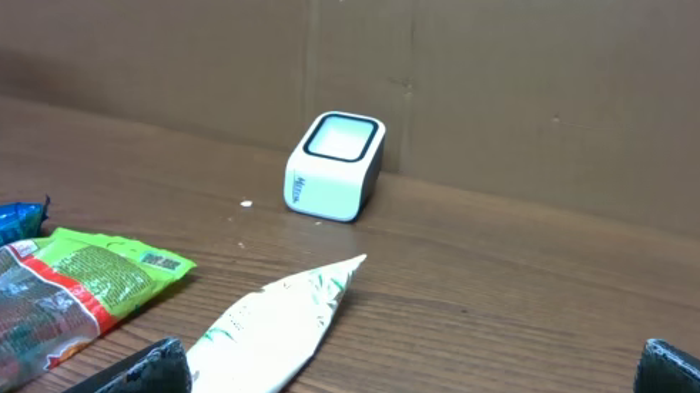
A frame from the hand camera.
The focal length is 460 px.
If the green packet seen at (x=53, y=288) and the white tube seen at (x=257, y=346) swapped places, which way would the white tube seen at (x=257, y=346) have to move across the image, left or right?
left
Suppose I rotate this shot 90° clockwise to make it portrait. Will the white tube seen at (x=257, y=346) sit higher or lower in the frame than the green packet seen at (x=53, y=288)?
lower
